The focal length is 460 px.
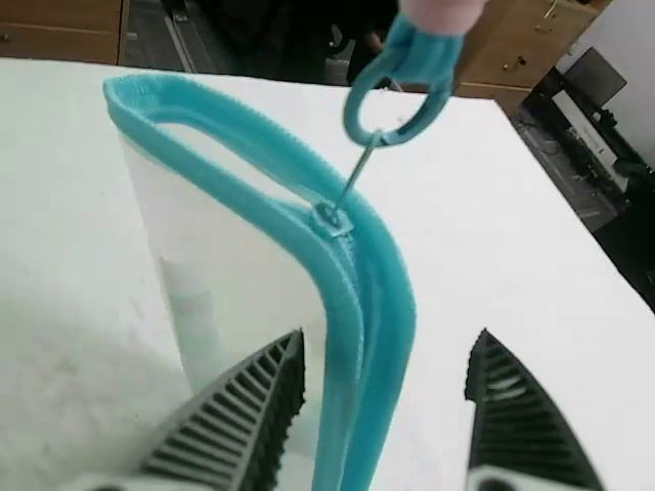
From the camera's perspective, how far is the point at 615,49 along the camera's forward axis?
1586 millimetres

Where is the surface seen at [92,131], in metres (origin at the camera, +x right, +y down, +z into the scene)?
(-0.189, -0.092, 0.374)

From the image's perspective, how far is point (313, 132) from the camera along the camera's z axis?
48.4 cm

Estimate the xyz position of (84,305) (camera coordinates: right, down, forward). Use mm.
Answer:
(-155, 38, 296)

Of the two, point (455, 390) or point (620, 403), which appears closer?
point (455, 390)

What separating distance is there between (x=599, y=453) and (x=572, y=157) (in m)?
1.524

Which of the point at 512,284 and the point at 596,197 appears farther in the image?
the point at 596,197

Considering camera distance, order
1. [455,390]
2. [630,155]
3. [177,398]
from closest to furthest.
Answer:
1. [177,398]
2. [455,390]
3. [630,155]

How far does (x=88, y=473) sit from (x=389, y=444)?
192 millimetres

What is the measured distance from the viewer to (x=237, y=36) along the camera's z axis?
170.2 cm

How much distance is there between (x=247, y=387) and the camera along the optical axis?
102mm

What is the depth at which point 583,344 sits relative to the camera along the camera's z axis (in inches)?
18.65

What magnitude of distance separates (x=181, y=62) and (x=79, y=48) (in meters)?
0.421

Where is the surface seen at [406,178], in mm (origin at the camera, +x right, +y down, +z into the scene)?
(86, -73, 504)

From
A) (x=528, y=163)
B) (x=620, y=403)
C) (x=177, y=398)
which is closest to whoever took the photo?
(x=177, y=398)

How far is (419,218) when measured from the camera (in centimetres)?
47.5

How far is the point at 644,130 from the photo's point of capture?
157.9 centimetres

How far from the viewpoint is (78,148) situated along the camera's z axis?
359 millimetres

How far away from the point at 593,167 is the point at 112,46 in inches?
62.30

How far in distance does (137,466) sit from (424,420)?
306mm

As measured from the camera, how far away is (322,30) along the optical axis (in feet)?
4.812

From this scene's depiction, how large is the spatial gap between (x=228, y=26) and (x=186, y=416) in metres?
1.868

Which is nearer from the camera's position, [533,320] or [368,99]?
[533,320]
